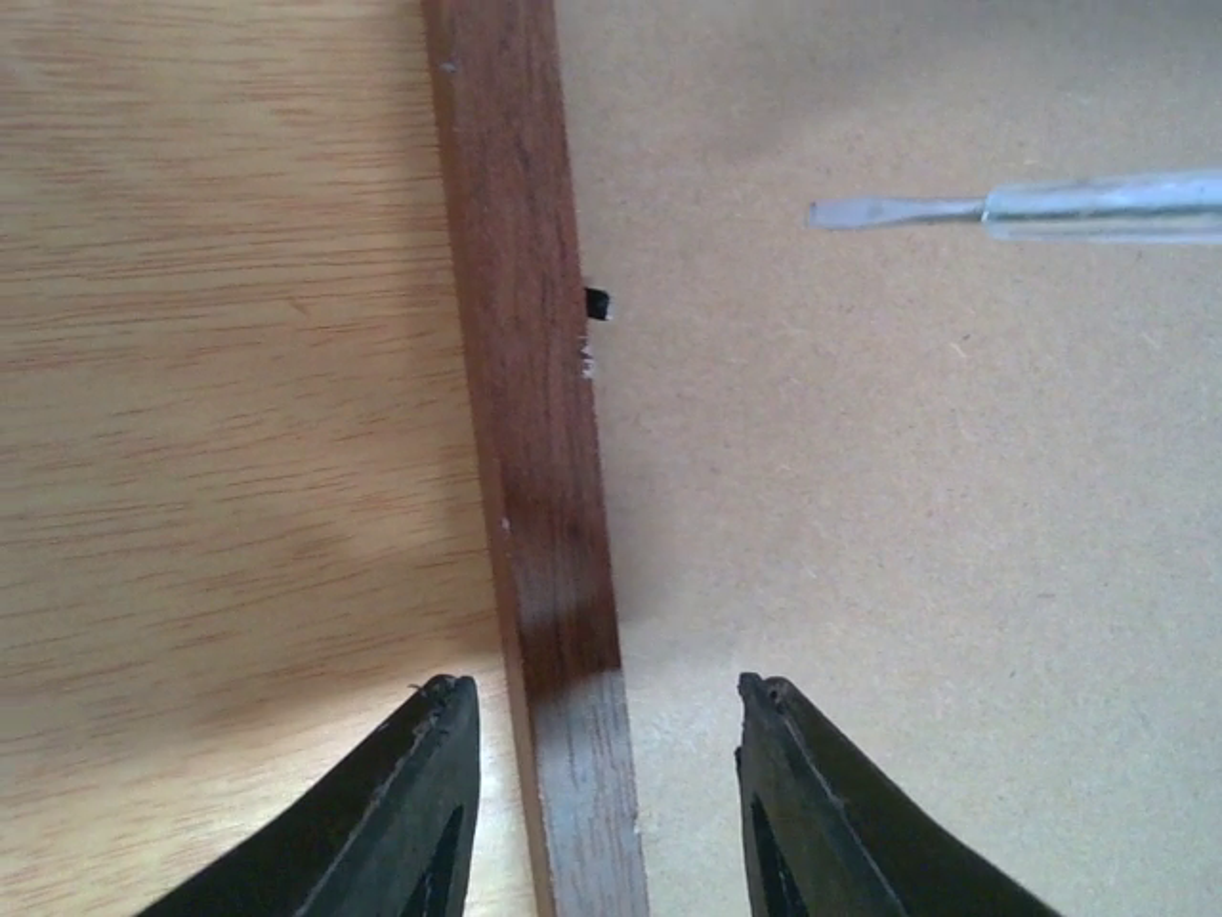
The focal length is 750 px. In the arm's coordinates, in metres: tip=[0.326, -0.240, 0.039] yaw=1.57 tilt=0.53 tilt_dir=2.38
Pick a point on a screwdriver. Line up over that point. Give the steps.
Screwdriver: pixel (1173, 209)
Spot straight below the gripper: (572, 675)
Error right in the picture ≈ 0.128 m
Error up in the picture ≈ 0.079 m
Picture right, in the arm's axes = (cos(yaw), sin(yaw)) = (cos(1.57), sin(1.57)) = (0.001, 1.000)
Picture up, in the arm's axes = (-sin(yaw), cos(yaw)) = (-1.000, 0.001)
Move = error right · picture right + error up · picture up = 0.128 · (0.001, 1.000) + 0.079 · (-1.000, 0.001) = (-0.079, 0.128) m
Goal = tip + move = (0.326, -0.240) + (-0.079, 0.128) = (0.247, -0.112) m
Length of the move = √((-0.079)² + 0.128²) = 0.150 m
Lined up before the move (within 0.02 m)? 0.150 ≥ 0.02, so no
